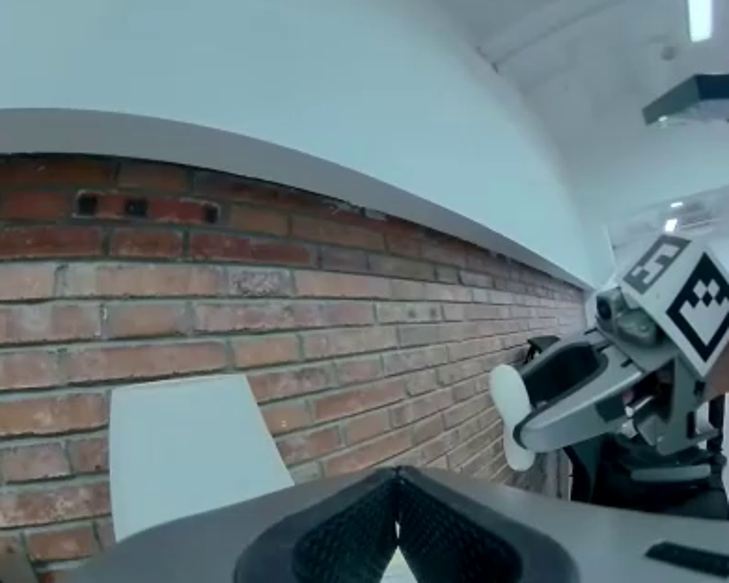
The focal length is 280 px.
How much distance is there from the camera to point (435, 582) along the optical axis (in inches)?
2.47

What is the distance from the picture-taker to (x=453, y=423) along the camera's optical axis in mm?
685

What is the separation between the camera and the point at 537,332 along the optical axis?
4.014ft

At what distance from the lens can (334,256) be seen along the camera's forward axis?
1.906ft

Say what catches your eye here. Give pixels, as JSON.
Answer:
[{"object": "white ceiling", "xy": [271, 19]}]

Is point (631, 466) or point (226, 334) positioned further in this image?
point (631, 466)

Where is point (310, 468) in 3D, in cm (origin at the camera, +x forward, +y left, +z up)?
(43.1, 10.2, -30.6)

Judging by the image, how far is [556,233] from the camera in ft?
4.474

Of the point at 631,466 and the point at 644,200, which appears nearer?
the point at 631,466

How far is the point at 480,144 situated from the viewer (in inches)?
35.42

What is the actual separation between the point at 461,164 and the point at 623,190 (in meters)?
2.755

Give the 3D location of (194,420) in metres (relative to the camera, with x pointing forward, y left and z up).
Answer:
(0.211, 0.150, -0.105)

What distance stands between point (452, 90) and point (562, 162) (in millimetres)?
2247

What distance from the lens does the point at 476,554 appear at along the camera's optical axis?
53 mm

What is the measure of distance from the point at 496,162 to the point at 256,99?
2.925 feet

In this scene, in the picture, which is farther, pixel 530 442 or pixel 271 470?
pixel 271 470

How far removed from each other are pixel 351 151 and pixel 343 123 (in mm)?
62

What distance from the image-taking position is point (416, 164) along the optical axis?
0.603 meters
